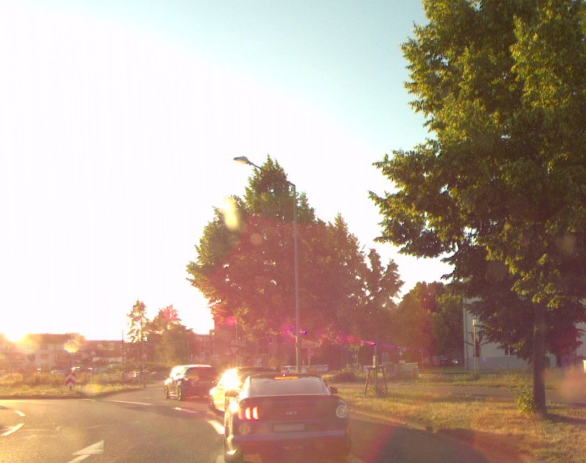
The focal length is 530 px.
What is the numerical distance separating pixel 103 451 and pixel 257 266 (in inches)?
683

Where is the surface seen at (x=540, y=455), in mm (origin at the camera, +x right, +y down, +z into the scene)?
(3355, 2965, 6473)

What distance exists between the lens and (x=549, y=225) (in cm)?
902

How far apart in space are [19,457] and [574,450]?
845 cm

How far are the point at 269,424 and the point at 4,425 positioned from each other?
1000 cm

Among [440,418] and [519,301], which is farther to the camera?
[519,301]

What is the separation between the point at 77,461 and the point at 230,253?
19.7m

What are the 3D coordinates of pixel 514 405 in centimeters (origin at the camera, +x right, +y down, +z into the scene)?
(597, 455, 1327)

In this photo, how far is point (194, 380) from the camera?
24.7 meters

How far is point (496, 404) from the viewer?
45.7 ft

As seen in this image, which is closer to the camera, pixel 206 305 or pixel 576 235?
pixel 576 235

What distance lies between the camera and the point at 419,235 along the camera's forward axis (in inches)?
554

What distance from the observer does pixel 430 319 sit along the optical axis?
244ft

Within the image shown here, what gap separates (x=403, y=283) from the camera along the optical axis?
20.6 meters

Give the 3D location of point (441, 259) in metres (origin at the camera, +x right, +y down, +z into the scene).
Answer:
(4.05, 0.64, 14.49)

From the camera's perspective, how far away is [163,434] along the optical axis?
11396 millimetres

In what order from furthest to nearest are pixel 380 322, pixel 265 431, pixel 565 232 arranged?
pixel 380 322 > pixel 565 232 > pixel 265 431

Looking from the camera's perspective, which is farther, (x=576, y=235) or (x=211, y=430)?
(x=211, y=430)

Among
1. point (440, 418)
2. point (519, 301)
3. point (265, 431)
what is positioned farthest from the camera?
point (519, 301)

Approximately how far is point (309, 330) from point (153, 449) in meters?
19.0

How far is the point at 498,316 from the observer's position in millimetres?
22556

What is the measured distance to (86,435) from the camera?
1180 cm

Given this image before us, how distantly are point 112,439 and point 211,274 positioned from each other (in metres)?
17.1
